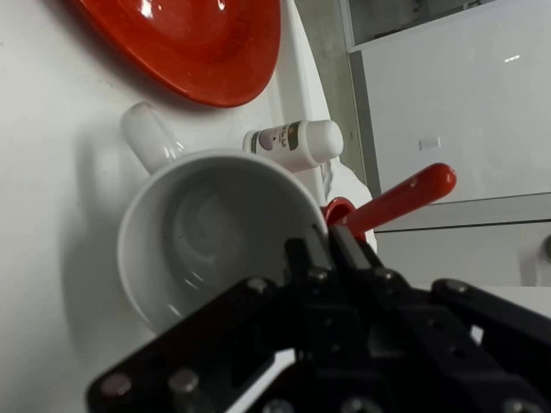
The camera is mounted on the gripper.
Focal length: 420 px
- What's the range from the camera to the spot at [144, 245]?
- The spot at [144, 245] sits about 0.180 m away.
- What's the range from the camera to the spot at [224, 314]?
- The spot at [224, 314] sits about 0.107 m away.
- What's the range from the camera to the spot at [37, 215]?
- The spot at [37, 215] sits about 0.182 m away.
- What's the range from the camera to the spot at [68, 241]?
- The spot at [68, 241] sits about 0.193 m away.
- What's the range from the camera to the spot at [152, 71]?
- The spot at [152, 71] sits about 0.221 m away.
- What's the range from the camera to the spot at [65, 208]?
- The spot at [65, 208] sits about 0.194 m away.
